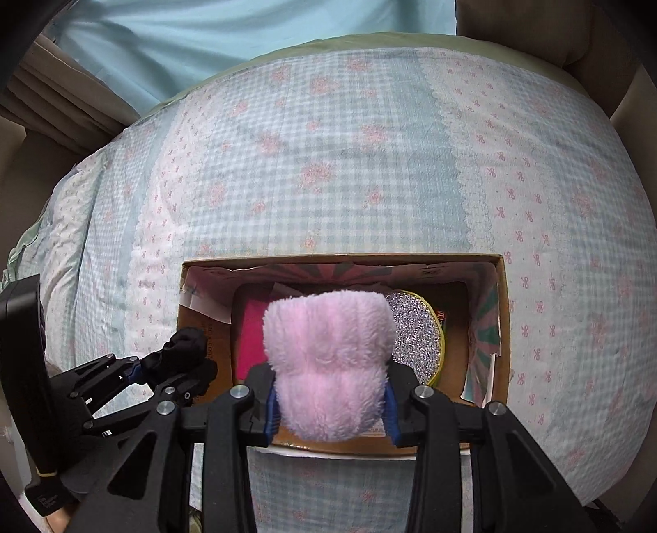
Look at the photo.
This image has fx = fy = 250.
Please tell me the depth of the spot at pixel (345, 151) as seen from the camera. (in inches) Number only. 12.8
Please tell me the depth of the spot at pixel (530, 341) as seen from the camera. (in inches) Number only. 9.1
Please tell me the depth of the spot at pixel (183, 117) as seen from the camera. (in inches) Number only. 17.6
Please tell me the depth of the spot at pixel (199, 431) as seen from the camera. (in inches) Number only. 2.5
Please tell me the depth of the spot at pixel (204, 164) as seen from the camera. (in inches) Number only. 15.4
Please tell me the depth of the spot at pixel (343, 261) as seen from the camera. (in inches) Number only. 8.2
